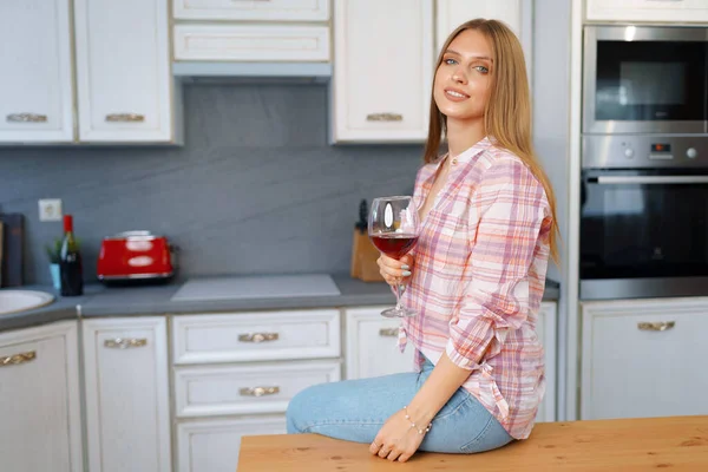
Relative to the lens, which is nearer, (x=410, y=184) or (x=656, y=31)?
(x=656, y=31)

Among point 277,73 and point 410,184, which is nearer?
point 277,73

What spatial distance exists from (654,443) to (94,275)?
2220 millimetres

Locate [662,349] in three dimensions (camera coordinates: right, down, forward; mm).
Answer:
(1102, 407, 2338)

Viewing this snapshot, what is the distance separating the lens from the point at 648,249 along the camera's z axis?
234cm

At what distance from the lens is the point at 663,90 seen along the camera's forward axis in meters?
2.29

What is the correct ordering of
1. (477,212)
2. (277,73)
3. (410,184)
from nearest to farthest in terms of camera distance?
(477,212), (277,73), (410,184)

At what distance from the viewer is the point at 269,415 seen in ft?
7.52

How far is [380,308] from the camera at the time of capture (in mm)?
2311

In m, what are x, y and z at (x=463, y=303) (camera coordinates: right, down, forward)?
(0.20, 0.12, 1.20)

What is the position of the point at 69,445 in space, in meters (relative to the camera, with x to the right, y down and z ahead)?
(-0.95, 0.70, 2.19)

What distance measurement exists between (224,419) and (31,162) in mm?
1336

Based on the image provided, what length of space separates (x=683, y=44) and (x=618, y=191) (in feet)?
1.84

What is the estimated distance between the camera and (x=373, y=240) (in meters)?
1.27

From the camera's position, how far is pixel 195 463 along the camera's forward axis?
229cm

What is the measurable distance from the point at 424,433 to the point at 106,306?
1.41 metres

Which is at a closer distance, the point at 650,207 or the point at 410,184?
the point at 650,207

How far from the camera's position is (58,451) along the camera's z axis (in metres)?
2.18

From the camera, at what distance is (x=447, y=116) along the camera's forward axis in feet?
4.49

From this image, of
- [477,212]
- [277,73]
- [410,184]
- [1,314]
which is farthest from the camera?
[410,184]

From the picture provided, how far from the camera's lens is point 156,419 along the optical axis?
2250 millimetres

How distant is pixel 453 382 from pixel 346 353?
118 centimetres

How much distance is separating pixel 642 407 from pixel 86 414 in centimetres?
195
